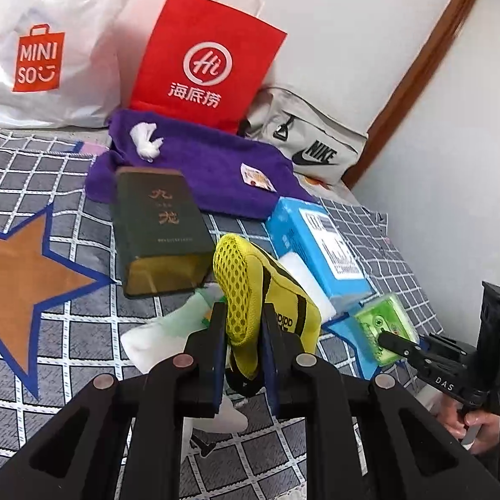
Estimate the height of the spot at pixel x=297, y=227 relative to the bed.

It's 0.052 metres up.

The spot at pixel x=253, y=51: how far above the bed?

It's 0.209 metres up.

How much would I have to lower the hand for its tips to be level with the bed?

The drop is 0.107 metres.

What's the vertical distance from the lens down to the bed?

The camera is at 0.212 metres.

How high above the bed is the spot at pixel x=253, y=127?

It's 0.053 metres up.

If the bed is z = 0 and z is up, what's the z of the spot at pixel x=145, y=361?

It's 0.029 metres up.

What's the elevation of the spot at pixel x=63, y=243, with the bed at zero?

It's 0.000 metres up.

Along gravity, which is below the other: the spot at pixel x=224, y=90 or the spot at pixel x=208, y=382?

The spot at pixel x=224, y=90 is lower.

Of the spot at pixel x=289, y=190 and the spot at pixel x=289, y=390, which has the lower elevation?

The spot at pixel x=289, y=190 is lower.

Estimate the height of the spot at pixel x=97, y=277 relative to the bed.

It's 0.000 metres up.

